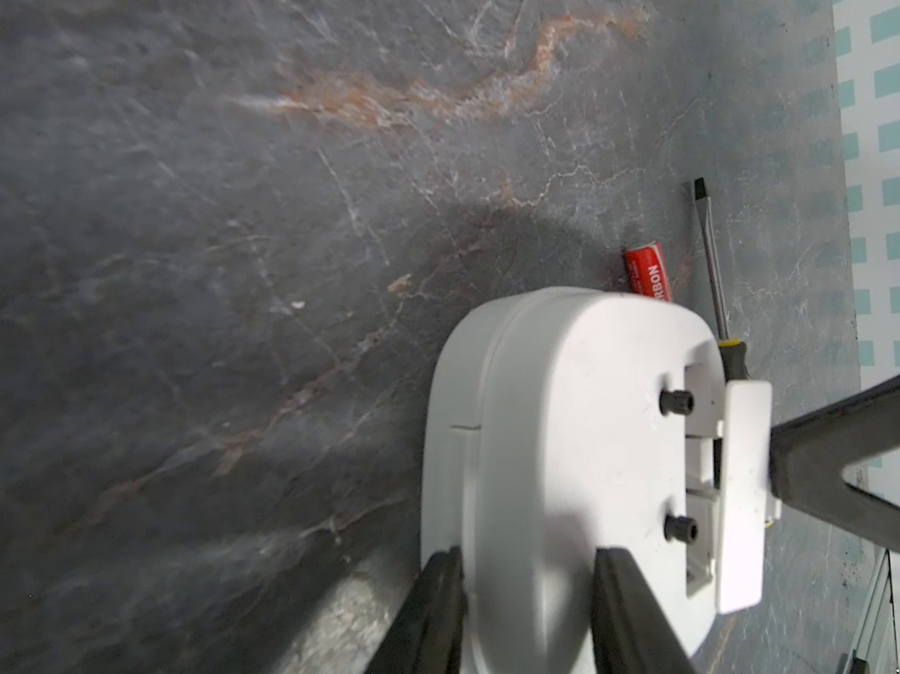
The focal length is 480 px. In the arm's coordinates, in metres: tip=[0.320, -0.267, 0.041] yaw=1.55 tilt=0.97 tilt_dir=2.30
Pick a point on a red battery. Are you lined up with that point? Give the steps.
Red battery: pixel (644, 259)
Spot straight below the gripper: (520, 581)
Error right in the image: about 0.086 m
Error up in the image: about 0.080 m
Image right, in the arm's axes = (cos(yaw), sin(yaw)) = (cos(1.55), sin(1.55)) = (0.021, 1.000)
Image up, in the arm's axes = (-sin(yaw), cos(yaw)) = (-1.000, 0.021)
Move = error right * image right + error up * image up = 0.086 * (0.021, 1.000) + 0.080 * (-1.000, 0.021) = (-0.078, 0.088) m
Target = tip + move = (0.320, -0.267) + (-0.078, 0.088) = (0.242, -0.179) m
Distance to move = sqrt((-0.078)^2 + 0.088^2) = 0.118 m
Lined up (within 0.02 m)? 0.118 >= 0.02, so no
